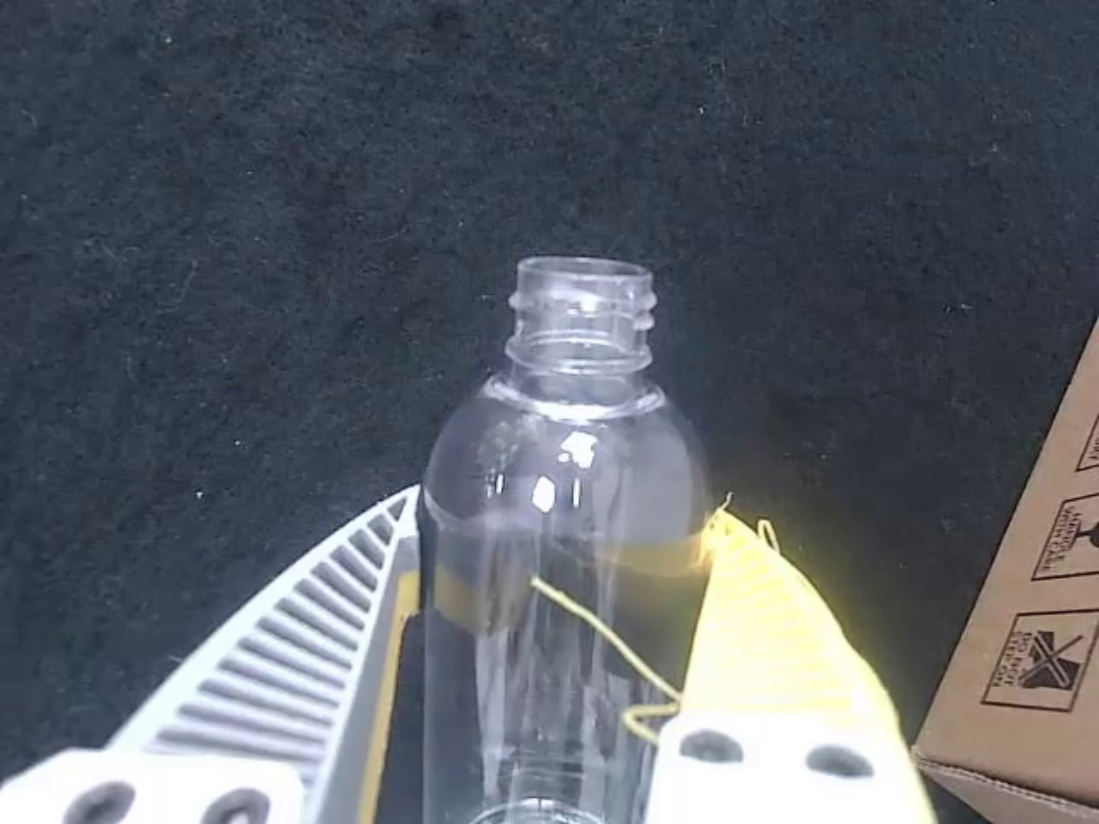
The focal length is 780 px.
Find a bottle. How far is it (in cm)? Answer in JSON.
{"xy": [567, 476], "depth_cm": 11.0}
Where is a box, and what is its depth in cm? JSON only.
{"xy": [1008, 737], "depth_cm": 15.1}
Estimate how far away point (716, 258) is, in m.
0.196
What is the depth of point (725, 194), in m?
0.202
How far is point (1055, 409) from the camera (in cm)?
20.3
